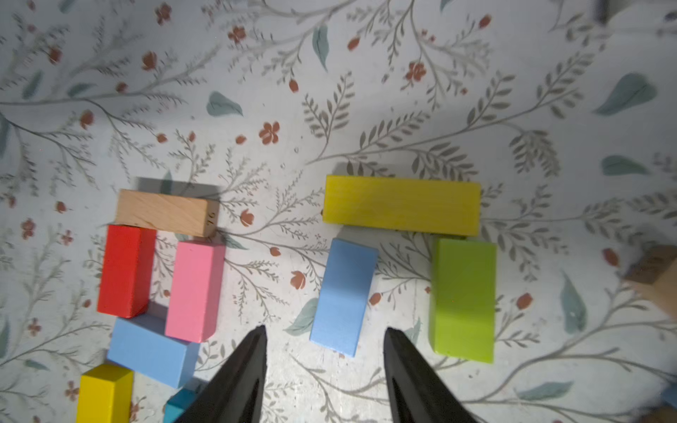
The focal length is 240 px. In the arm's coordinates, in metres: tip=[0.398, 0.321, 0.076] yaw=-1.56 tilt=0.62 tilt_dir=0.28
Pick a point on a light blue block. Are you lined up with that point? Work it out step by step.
Light blue block: pixel (345, 296)
Going straight down, the gripper lands at: (344, 309)
Error right in the image: about 0.000 m
Error up in the image: about 0.007 m
Image right, in the arm's axes = (cos(yaw), sin(yaw)) = (cos(-1.56), sin(-1.56)) = (0.011, -1.000)
Image up, in the arm's axes = (-sin(yaw), cos(yaw)) = (1.000, 0.011)
Move = error right * image right + error up * image up = 0.000 * (0.011, -1.000) + 0.007 * (1.000, 0.011) = (0.007, 0.000) m
Goal = tip + move = (0.398, 0.321) + (0.007, 0.000) = (0.405, 0.321) m
Distance to move = sqrt(0.007^2 + 0.000^2) = 0.007 m
Lined up (within 0.02 m)? 0.007 < 0.02, so yes
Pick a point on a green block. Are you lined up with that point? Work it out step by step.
Green block: pixel (463, 300)
Going straight down, the gripper lands at: (344, 309)
Error right in the image: about 0.066 m
Error up in the image: about 0.008 m
Image right, in the arm's axes = (cos(yaw), sin(yaw)) = (cos(-1.56), sin(-1.56)) = (0.011, -1.000)
Image up, in the arm's axes = (-sin(yaw), cos(yaw)) = (1.000, 0.011)
Move = error right * image right + error up * image up = 0.066 * (0.011, -1.000) + 0.008 * (1.000, 0.011) = (0.009, -0.066) m
Goal = tip + move = (0.398, 0.321) + (0.009, -0.066) = (0.407, 0.255) m
Distance to move = sqrt(0.009^2 + (-0.066)^2) = 0.067 m
Lined up (within 0.02 m)? 0.067 >= 0.02, so no
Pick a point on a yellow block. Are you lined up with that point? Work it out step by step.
Yellow block: pixel (401, 204)
Going straight down, the gripper lands at: (344, 309)
Error right in the image: about 0.035 m
Error up in the image: about 0.059 m
Image right, in the arm's axes = (cos(yaw), sin(yaw)) = (cos(-1.56), sin(-1.56)) = (0.011, -1.000)
Image up, in the arm's axes = (-sin(yaw), cos(yaw)) = (1.000, 0.011)
Move = error right * image right + error up * image up = 0.035 * (0.011, -1.000) + 0.059 * (1.000, 0.011) = (0.059, -0.034) m
Goal = tip + move = (0.398, 0.321) + (0.059, -0.034) = (0.457, 0.287) m
Distance to move = sqrt(0.059^2 + (-0.034)^2) = 0.068 m
Lined up (within 0.02 m)? 0.068 >= 0.02, so no
